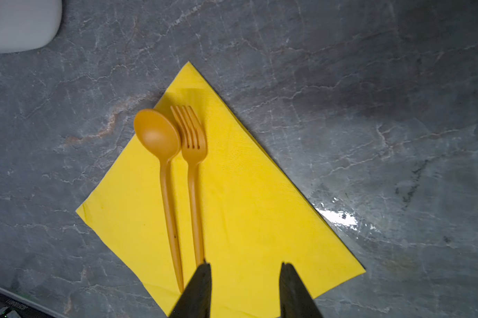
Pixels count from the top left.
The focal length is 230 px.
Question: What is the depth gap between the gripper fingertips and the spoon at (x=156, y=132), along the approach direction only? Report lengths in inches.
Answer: 4.3 inches

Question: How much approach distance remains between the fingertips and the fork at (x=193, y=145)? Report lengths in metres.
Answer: 0.110 metres

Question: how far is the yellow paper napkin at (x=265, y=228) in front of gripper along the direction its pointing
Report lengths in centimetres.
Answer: 8.0 centimetres

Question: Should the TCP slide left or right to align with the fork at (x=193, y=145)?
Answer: left

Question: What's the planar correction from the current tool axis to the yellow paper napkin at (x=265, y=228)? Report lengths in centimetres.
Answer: right: 1.9 centimetres / down: 5.6 centimetres

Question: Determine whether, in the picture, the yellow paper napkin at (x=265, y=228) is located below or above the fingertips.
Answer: above

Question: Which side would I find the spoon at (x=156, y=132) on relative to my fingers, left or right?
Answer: left

